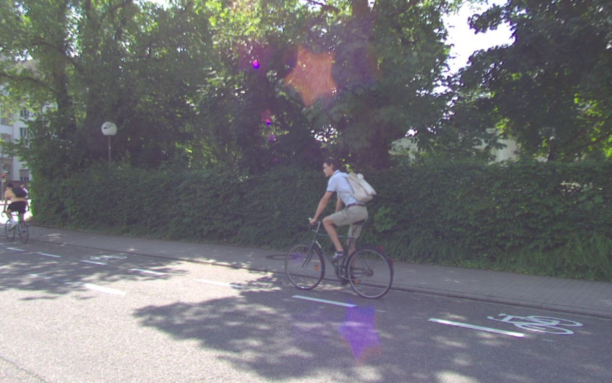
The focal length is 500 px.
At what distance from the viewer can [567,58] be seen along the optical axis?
10.5m

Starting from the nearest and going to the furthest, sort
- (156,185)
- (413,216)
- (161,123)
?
(413,216)
(156,185)
(161,123)

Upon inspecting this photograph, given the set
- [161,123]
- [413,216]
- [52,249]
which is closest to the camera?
[413,216]

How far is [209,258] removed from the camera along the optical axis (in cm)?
1089

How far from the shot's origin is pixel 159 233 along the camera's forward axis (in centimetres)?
1501

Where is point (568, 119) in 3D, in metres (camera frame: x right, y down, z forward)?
(5.66, -1.53, 11.18)

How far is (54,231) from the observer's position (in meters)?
19.0

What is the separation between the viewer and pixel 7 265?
998 cm

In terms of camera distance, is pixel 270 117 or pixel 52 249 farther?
pixel 52 249

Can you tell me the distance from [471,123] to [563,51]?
2.23 m

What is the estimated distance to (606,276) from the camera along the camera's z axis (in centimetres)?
805

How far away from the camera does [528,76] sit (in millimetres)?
12177

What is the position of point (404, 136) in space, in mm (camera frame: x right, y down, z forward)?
(2223, -1224, 11500)

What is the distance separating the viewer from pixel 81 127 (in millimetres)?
19352

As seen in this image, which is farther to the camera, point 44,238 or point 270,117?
point 44,238

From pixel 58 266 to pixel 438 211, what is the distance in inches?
304

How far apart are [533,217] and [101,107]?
17.0 metres

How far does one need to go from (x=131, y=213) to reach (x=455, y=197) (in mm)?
10609

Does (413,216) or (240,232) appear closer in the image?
(413,216)

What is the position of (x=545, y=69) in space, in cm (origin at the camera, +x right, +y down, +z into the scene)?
(478, -238, 1032)

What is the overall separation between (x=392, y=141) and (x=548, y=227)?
4069 mm

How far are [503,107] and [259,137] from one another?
666cm

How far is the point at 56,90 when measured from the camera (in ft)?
70.8
